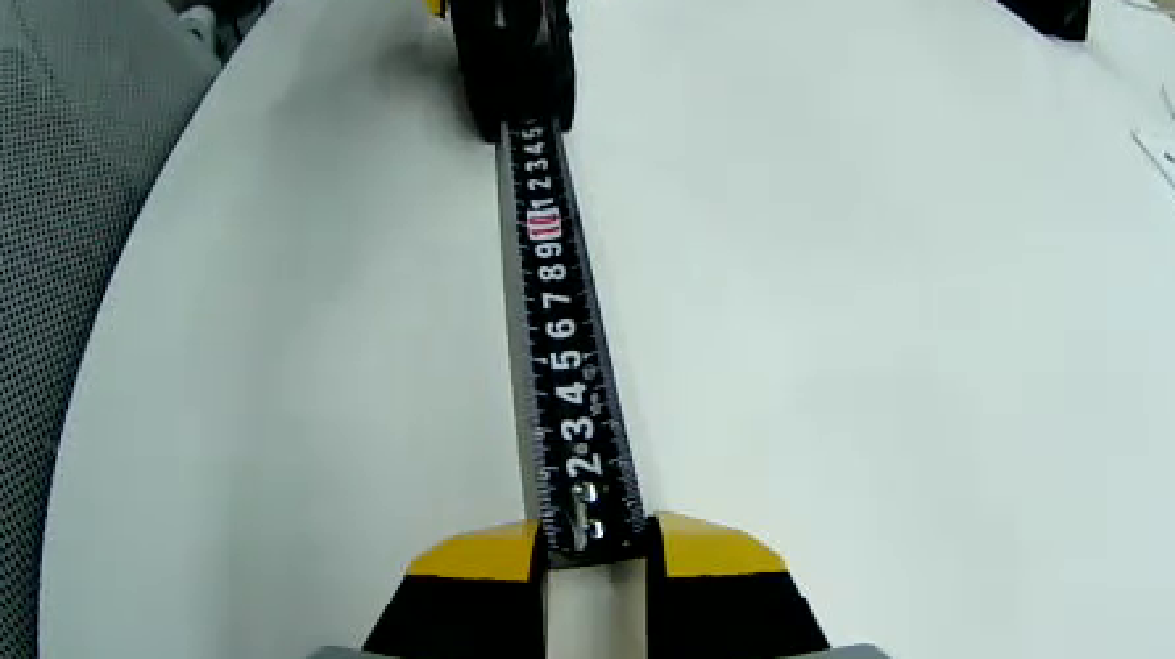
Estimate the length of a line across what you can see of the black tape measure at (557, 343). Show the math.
Real size ≈ 2.5 cm
Edge pixels: (515, 353), (605, 333)
Size in the image = √((605 − 515)² + (353 − 333)²) = 92 px
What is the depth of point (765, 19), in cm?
28.3
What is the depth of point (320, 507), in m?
0.130
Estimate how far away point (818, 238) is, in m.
0.181
